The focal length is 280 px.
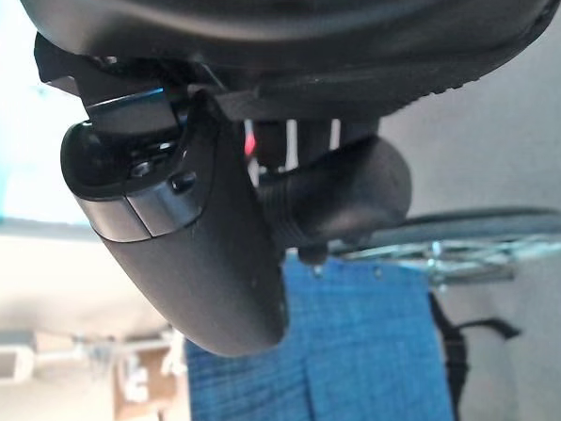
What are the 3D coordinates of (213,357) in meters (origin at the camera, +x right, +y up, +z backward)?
(-0.046, -0.100, -0.191)

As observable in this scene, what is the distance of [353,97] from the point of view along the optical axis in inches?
2.53

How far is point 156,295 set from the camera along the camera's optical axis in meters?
0.076

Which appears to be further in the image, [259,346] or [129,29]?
[259,346]

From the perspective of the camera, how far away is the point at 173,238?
2.45 inches

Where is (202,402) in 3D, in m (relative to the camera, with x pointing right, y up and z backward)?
(-0.049, -0.120, -0.176)

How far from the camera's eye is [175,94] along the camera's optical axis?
0.179 feet

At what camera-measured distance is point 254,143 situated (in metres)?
0.128

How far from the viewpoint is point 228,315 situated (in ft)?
0.274

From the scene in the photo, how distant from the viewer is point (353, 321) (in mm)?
305

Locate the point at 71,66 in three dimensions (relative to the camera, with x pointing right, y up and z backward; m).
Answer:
(-0.038, 0.026, -0.051)

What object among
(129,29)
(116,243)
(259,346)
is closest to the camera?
(129,29)

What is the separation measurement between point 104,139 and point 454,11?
66mm

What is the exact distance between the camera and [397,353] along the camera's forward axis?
329 mm

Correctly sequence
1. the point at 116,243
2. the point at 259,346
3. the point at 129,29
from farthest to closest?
the point at 259,346 → the point at 116,243 → the point at 129,29

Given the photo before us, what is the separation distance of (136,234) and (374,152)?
76mm

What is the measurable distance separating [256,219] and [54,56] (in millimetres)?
53

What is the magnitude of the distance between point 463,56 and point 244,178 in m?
0.052

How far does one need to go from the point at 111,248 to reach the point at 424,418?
1.251 feet

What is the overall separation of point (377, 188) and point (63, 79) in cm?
8.3

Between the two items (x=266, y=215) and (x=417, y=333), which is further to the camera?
(x=417, y=333)

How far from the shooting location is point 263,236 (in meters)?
0.082
